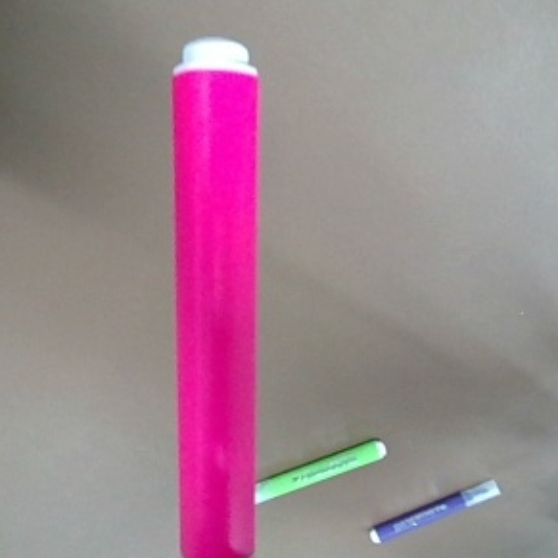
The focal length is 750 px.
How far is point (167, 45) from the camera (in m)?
0.31
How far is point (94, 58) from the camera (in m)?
0.30
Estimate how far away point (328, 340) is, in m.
0.49
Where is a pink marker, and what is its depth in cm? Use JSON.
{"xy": [215, 89], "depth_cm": 11.2}
